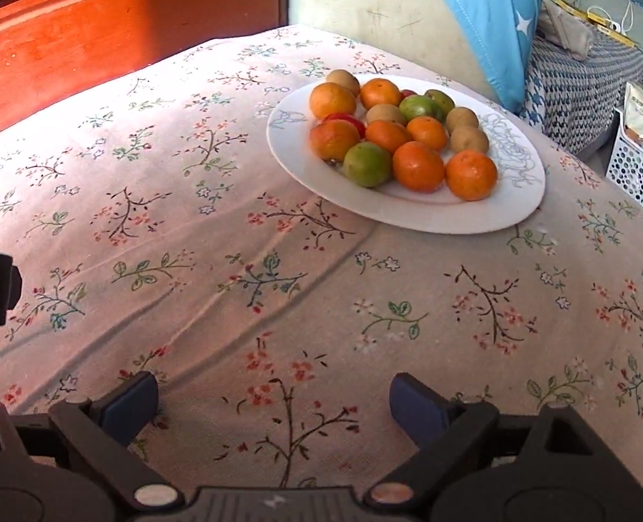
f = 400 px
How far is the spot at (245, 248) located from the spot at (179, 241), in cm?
3.7 centimetres
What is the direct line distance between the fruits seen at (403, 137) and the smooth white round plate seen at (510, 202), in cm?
8.0 centimetres
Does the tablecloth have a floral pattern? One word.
Yes
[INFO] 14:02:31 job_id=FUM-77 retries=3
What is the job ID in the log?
The job ID is FUM-77.
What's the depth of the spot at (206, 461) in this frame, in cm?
13.1 centimetres
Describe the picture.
A white plate of assorted fruit sits on a table covered with a floral cloth, with a dark gripper in the foreground.
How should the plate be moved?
Keep it level and move slowly.
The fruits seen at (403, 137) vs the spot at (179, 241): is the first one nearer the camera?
no
